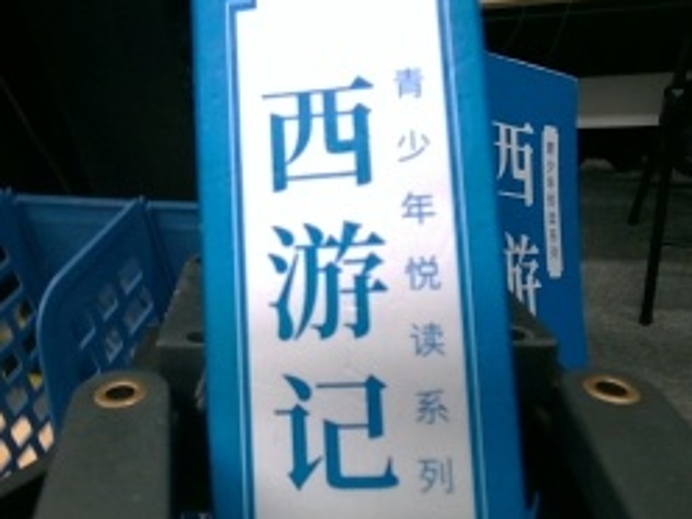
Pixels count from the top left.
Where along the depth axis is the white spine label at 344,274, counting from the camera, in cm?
7.0 cm

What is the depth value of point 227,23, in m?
0.071 m

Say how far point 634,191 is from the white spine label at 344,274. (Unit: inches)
82.5 in

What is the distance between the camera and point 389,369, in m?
0.069 m

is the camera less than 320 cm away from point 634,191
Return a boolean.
True

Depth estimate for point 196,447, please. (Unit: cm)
7.6 cm

